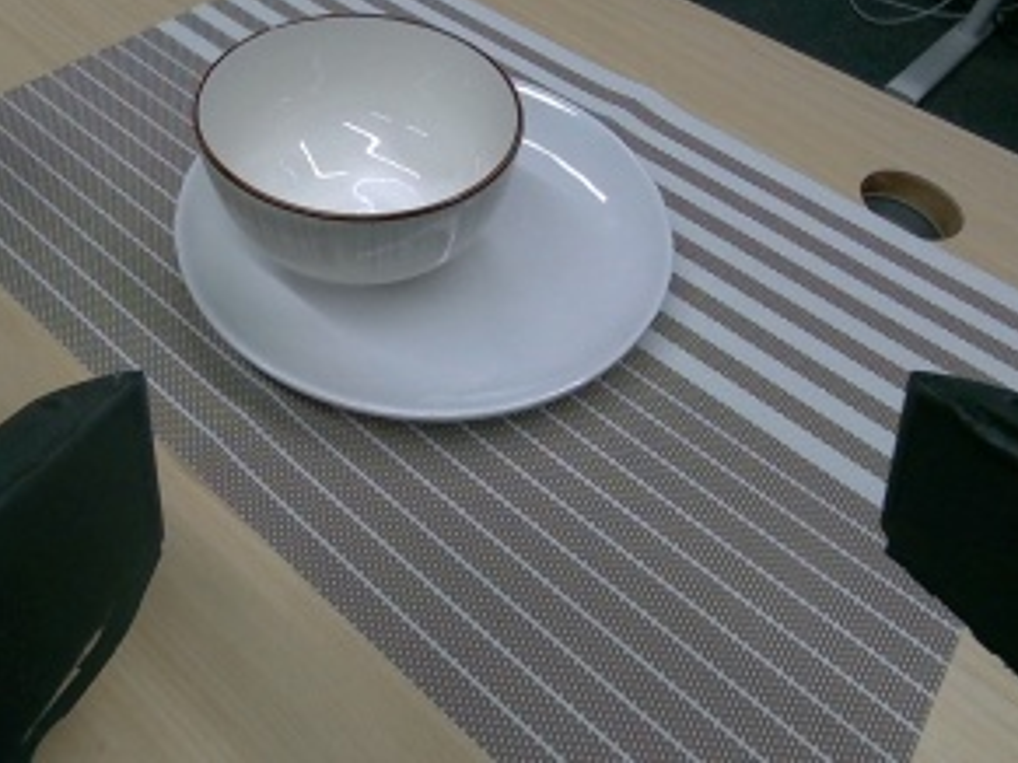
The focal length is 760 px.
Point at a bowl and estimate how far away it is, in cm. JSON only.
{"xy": [358, 110], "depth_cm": 30.2}
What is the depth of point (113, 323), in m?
0.288
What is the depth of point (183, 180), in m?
0.337
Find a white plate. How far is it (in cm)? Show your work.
Pixel: (474, 341)
Edge pixels: (212, 323), (668, 212)
Span in the image = √((668 − 212)² + (323 − 212)²) = 469 px
True span ≈ 19.1 cm
Depth = focal length × true span ÷ span in the image = 760 × 19.1 ÷ 469 = 31.0 cm
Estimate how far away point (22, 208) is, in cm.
32.0
